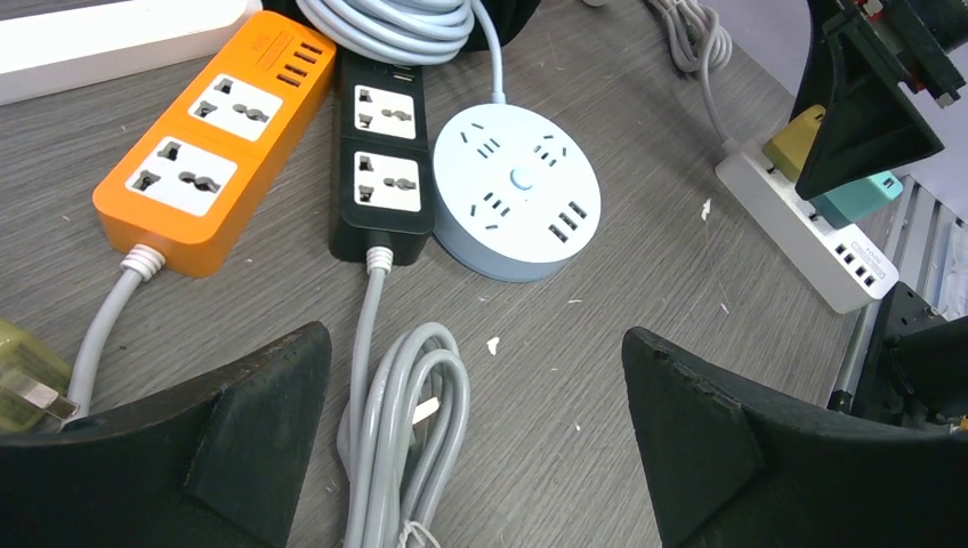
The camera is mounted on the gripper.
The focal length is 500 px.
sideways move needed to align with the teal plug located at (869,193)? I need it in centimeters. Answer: right: 29.3
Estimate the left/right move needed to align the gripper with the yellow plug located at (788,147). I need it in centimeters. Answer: right: 25.1
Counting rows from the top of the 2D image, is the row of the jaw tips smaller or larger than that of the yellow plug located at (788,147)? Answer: larger
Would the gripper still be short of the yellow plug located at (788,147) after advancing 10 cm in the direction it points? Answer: yes
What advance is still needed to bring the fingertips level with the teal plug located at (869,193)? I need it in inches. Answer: 7.9
